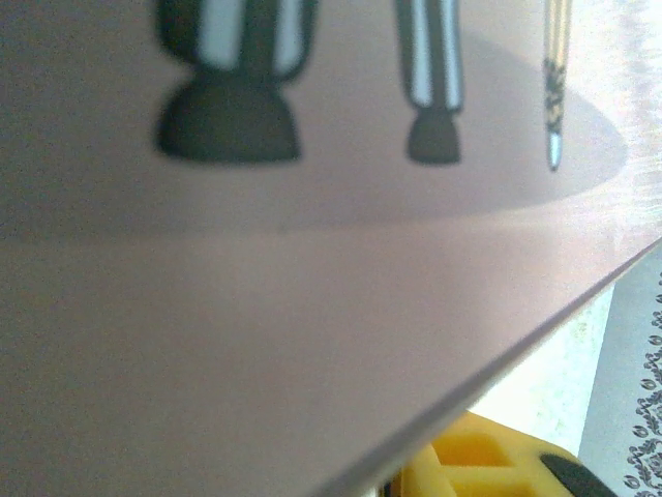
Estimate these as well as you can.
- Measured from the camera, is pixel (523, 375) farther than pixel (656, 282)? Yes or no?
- No
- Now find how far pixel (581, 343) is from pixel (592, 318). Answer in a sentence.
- The vector from pixel (592, 318) to pixel (581, 343) has a length of 4.3 centimeters.
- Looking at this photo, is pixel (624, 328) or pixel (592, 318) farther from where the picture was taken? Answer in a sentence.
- Checking pixel (624, 328) against pixel (592, 318), the farther from the camera turns out to be pixel (624, 328).
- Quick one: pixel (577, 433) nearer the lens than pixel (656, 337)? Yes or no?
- Yes
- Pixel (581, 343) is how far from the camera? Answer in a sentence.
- Pixel (581, 343) is at a depth of 41.7 centimeters.
